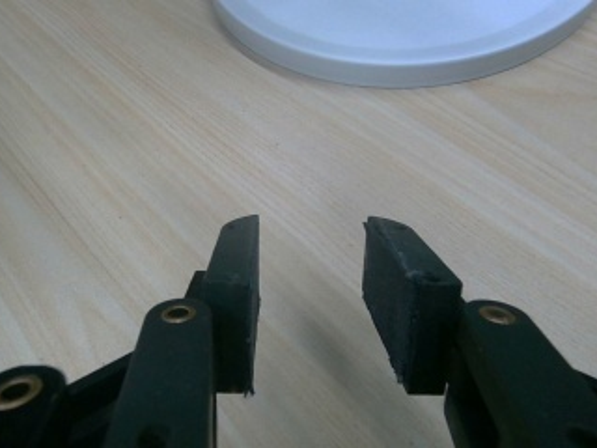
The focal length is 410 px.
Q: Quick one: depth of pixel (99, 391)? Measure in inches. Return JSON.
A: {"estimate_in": 2.5}
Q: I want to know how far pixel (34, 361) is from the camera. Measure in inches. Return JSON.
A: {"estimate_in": 5.4}
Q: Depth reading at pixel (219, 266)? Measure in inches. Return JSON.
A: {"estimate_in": 3.1}
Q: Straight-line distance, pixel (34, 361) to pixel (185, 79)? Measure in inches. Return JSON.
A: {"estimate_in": 5.4}
